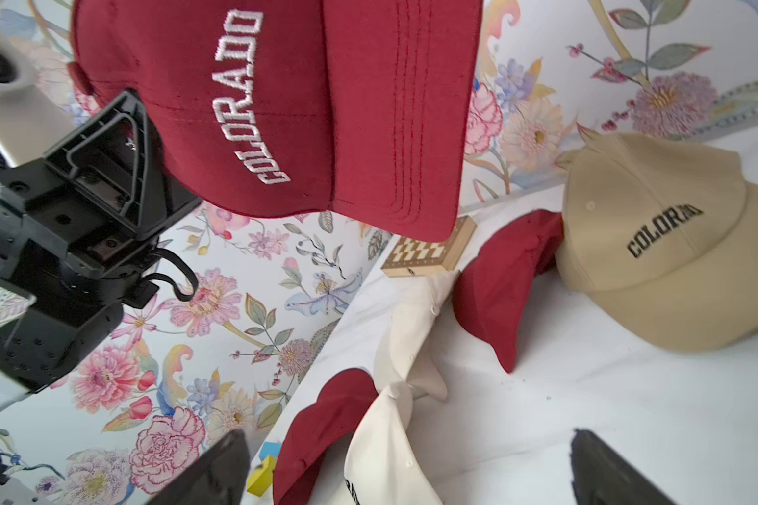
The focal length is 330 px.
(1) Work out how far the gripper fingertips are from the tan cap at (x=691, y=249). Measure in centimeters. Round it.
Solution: Approximately 33 cm.
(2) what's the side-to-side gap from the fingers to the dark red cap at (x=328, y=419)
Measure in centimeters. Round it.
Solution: 12 cm to the left.
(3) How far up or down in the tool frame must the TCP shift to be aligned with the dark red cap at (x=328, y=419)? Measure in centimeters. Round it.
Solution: 30 cm down.
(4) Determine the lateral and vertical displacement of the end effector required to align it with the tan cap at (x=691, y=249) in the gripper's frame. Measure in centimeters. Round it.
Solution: 25 cm to the right, 3 cm down.
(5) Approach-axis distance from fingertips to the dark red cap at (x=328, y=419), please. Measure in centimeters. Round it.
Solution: 26 cm.
